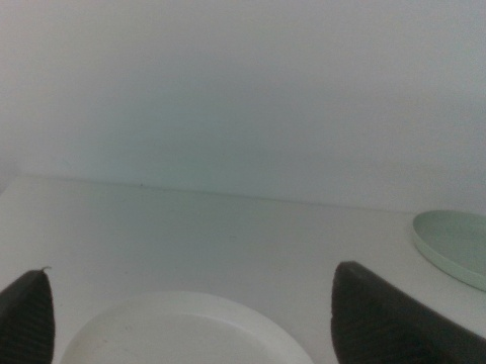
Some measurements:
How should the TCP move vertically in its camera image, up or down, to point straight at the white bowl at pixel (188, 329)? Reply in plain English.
Down, in the camera frame.
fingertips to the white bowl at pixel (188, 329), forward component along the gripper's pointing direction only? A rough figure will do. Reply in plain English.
224 millimetres.
